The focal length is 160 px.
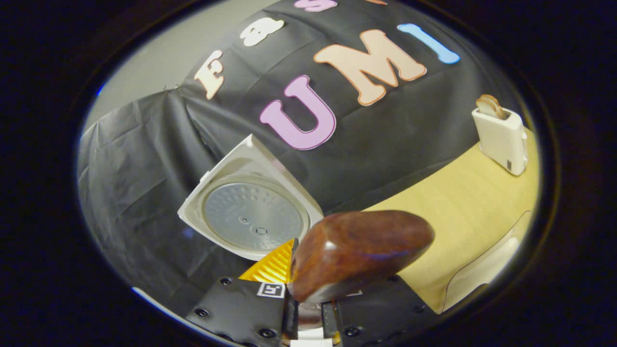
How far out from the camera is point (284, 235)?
239 millimetres

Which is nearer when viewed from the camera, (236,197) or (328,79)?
(236,197)

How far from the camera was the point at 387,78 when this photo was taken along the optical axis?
1.362 ft

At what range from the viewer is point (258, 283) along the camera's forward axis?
65 mm

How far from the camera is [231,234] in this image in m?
0.231

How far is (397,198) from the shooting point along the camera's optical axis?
19.15 inches

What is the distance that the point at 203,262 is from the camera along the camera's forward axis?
39.8 cm

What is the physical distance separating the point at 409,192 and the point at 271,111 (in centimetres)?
66.8

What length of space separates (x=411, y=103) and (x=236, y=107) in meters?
0.783

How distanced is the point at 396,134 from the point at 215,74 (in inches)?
37.45

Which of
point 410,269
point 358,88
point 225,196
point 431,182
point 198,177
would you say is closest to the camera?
point 225,196

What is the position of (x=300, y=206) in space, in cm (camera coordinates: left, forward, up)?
(1.1, 21.5, -4.7)

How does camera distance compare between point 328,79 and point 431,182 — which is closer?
point 431,182

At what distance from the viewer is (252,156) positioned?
176mm

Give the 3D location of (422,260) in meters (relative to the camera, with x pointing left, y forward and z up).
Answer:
(-0.264, 0.233, -0.218)

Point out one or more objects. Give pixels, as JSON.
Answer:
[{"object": "white toaster", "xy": [501, 135]}]

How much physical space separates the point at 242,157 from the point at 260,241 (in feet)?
0.550

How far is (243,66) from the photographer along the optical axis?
505mm
